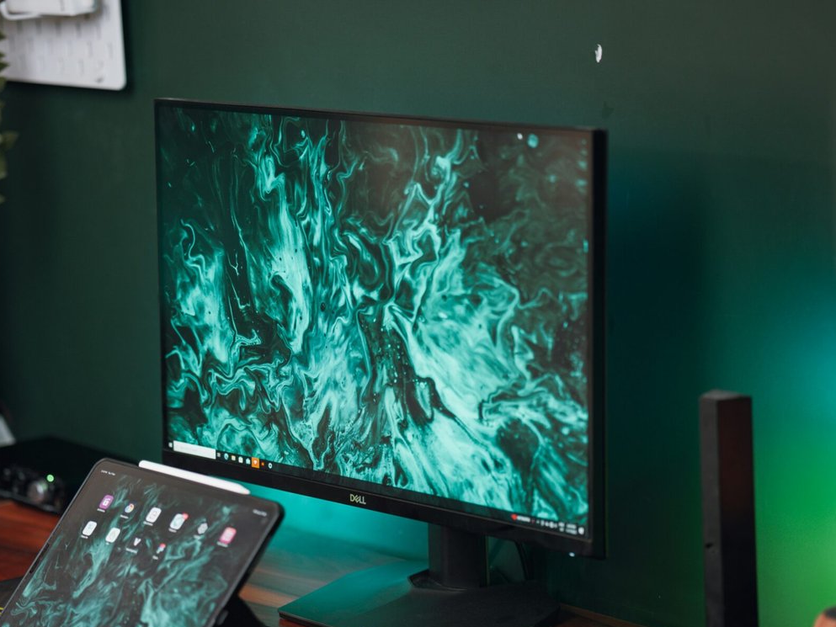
- the computer monitor located at [390, 338] how wide
- 1.6 ft.
- For this image, determine the depth of the black speaker tower located at [729, 565].
- 5.4 ft.
- Report the depth value at the computer monitor located at [390, 338].
- 6.0 ft.
